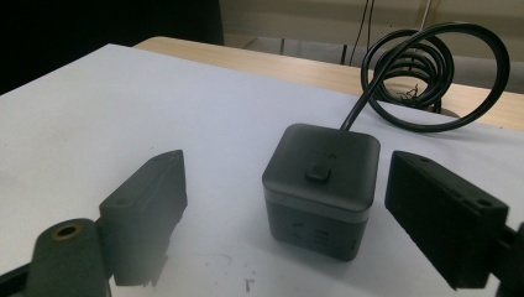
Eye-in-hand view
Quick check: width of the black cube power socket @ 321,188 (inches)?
The black cube power socket @ 321,188: about 2.3 inches.
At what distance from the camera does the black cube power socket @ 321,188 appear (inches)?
The black cube power socket @ 321,188 sits about 5.5 inches away.
